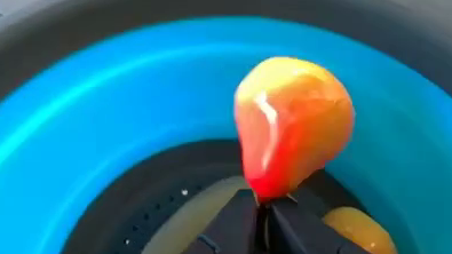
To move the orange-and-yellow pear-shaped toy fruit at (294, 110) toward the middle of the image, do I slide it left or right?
Left.

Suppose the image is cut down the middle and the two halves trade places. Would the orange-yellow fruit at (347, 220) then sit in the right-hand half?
No.

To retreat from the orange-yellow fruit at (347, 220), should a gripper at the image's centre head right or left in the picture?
Left.

